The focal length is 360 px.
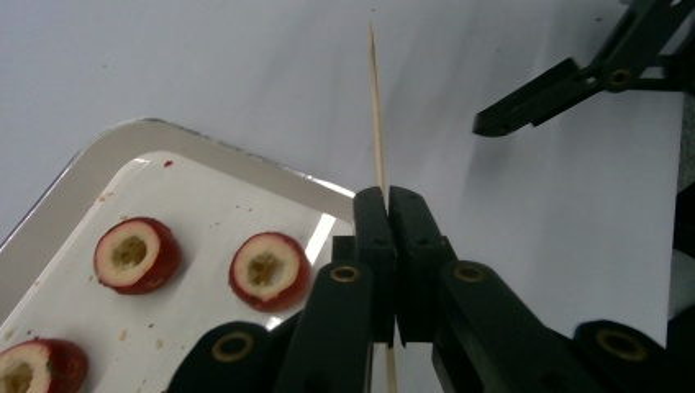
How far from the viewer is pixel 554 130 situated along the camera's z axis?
0.589 ft

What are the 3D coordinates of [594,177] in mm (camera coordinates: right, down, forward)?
(118, -9, 169)

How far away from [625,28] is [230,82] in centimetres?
17.6

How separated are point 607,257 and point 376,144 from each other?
115mm

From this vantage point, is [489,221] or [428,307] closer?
[428,307]

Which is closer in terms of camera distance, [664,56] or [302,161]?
[664,56]

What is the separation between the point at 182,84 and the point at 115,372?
14.5cm

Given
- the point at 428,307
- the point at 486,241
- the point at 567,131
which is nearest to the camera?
the point at 428,307

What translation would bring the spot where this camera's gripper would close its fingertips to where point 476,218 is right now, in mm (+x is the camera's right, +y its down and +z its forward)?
(49, 3, 50)

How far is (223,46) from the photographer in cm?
20.9

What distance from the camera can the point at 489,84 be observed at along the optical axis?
0.192m

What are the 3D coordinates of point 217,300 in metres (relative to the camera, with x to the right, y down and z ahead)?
(-0.055, 0.044, 0.149)

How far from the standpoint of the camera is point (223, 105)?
0.192 m

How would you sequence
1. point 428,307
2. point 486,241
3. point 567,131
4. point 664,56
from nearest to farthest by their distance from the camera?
point 428,307
point 664,56
point 486,241
point 567,131

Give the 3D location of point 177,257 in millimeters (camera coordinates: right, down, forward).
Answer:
(-72, 26, 149)

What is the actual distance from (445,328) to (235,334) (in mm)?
40

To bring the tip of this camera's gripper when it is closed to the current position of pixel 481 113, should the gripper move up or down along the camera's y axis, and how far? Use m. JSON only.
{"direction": "up", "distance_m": 0.040}

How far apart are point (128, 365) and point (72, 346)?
0.022 m

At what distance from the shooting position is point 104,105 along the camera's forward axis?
0.194m

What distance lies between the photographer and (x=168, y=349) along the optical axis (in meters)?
0.142

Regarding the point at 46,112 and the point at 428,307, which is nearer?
the point at 428,307

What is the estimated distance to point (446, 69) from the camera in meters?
0.197

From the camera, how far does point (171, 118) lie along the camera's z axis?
0.189 meters

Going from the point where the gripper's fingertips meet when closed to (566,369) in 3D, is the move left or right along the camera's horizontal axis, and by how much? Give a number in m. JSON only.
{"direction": "right", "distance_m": 0.020}

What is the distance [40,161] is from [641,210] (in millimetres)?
294

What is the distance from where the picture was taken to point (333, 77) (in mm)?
197

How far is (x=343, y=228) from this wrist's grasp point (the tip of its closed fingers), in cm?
4.8
